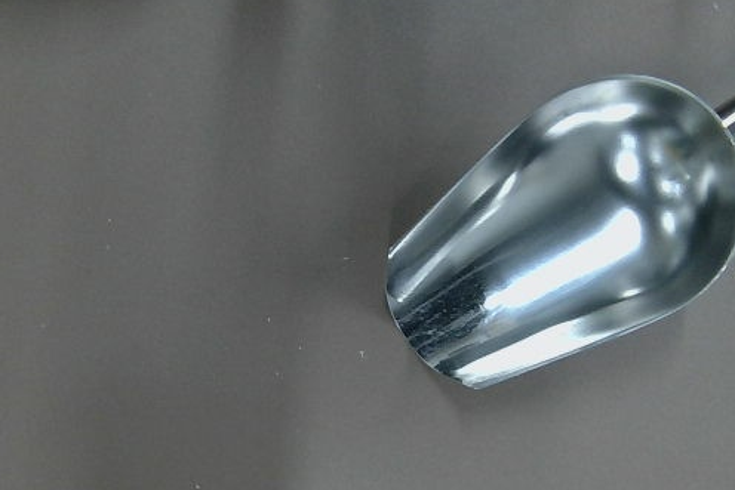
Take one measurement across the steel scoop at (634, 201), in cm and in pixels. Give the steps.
Physical span ~ 9.5 cm
Edge pixels: (589, 84), (676, 311)
Span in the image = sqrt((676 - 589)**2 + (311 - 84)**2) = 243 px
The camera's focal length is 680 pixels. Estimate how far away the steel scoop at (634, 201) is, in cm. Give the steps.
Depth = focal length * physical span / span in the image = 680 * 9.5 / 243 = 26.6 cm
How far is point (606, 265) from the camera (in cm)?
28.3
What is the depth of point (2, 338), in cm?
29.8
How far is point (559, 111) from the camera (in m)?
0.270
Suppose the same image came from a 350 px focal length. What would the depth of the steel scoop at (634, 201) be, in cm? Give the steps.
Depth = focal length * physical span / span in the image = 350 * 9.5 / 243 = 13.7 cm
